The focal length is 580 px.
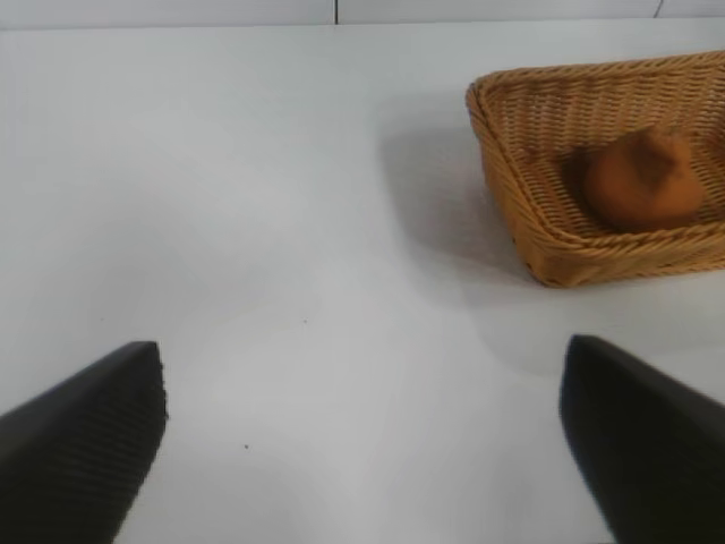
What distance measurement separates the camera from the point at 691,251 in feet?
1.282

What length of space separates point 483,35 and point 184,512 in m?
0.576

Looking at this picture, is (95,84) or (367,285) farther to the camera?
(95,84)

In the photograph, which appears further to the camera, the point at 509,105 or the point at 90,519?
the point at 509,105

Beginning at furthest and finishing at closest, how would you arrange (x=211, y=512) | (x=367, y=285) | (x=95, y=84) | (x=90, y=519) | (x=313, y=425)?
(x=95, y=84) → (x=367, y=285) → (x=313, y=425) → (x=211, y=512) → (x=90, y=519)

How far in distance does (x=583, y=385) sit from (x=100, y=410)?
88mm

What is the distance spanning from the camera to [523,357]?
1.359 ft

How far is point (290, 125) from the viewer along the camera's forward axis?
563mm

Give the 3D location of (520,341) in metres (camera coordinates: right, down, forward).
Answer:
(0.109, 0.061, 0.422)

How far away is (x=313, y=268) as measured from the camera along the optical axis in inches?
17.99

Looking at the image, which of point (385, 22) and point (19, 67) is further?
point (385, 22)

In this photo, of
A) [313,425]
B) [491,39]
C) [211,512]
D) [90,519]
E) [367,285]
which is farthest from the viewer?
[491,39]

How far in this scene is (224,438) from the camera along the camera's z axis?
0.369 meters

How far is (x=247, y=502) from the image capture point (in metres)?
0.345

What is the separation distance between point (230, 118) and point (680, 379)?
1.445 ft

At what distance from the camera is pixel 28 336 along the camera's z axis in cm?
40.9

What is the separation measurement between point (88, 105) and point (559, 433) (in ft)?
1.659

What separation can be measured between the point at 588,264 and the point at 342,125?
0.932ft

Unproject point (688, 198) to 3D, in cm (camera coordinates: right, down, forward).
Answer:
(24.7, -4.5, 45.7)

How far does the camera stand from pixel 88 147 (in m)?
0.530

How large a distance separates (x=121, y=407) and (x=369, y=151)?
1.509ft

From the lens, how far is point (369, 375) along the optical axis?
1.313ft

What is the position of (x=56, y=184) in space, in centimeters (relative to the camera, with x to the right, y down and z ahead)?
(-26.6, -6.2, 50.1)
